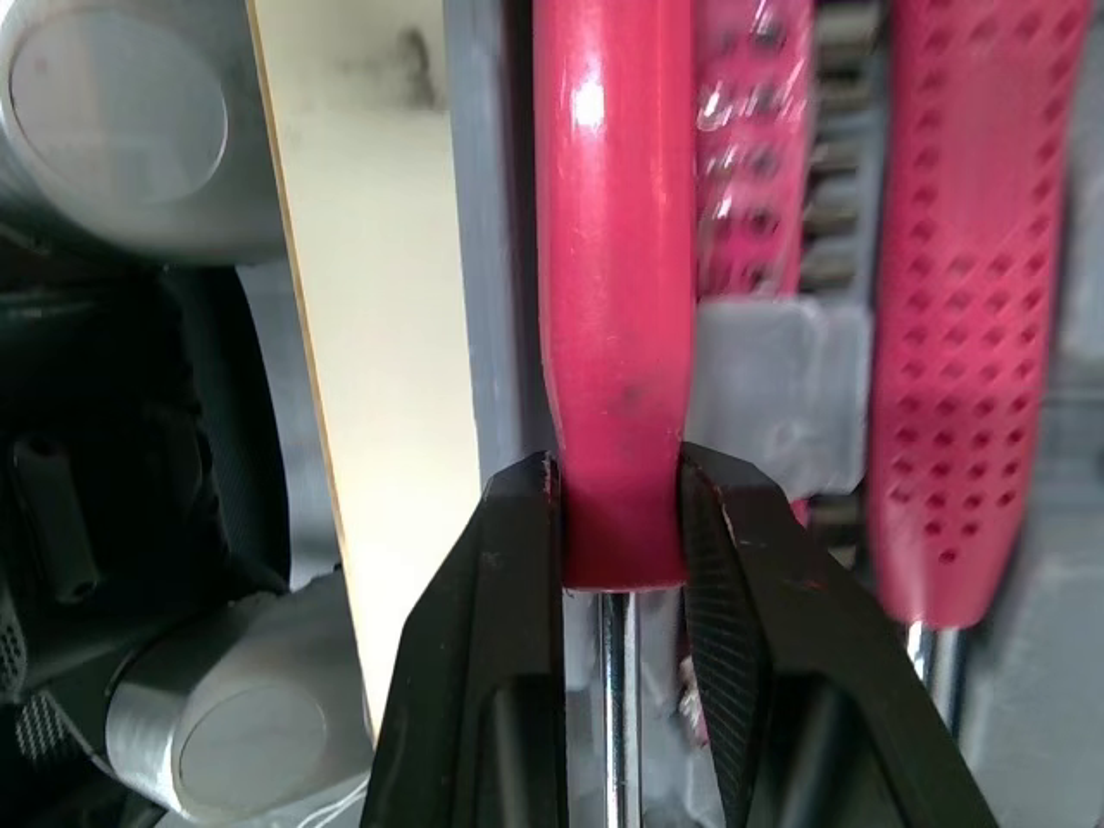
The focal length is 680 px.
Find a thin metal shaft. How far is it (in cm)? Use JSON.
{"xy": [616, 690], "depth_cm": 10.5}
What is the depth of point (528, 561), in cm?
6.8
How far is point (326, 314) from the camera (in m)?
0.140
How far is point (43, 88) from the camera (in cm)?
19.4
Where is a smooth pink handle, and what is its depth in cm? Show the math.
Location: (613, 261)
Endpoints: (540, 294), (694, 294)
Apparent size = 694 - 540 = 154 px
Actual size ≈ 1.9 cm
Distance = focal length * actual size / apparent size = 680 * 1.9 / 154 = 8.4 cm
